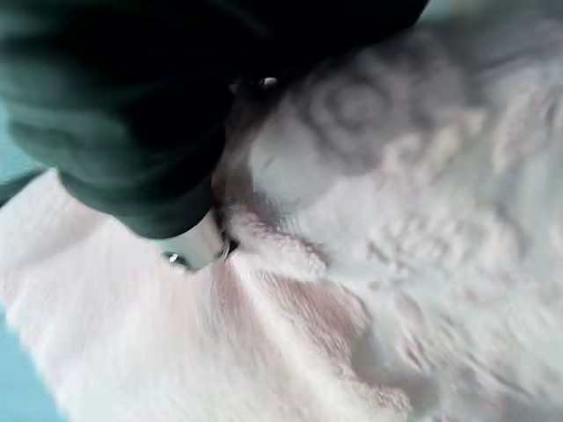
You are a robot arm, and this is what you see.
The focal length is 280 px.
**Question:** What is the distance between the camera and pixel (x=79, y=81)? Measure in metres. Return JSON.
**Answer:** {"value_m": 0.048}

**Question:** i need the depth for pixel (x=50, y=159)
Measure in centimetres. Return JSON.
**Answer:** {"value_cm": 9.5}

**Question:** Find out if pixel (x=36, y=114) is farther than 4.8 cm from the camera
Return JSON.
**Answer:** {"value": true}

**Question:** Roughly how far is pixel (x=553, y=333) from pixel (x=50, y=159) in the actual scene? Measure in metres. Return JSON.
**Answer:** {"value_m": 0.223}

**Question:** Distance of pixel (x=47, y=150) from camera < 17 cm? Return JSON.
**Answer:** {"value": true}

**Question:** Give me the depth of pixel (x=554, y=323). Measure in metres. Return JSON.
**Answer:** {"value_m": 0.128}

